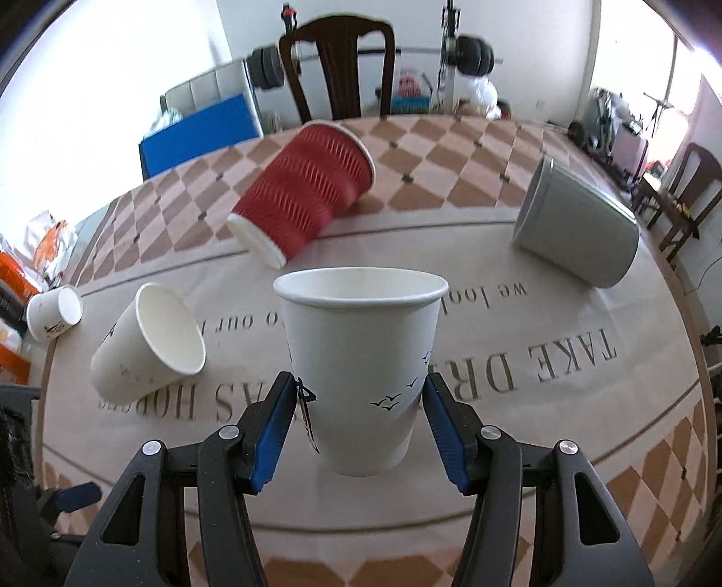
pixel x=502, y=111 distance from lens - 148.1 cm.
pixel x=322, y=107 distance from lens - 179.1 cm.
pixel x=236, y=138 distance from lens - 83.9 cm.
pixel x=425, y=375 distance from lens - 10.6 cm.
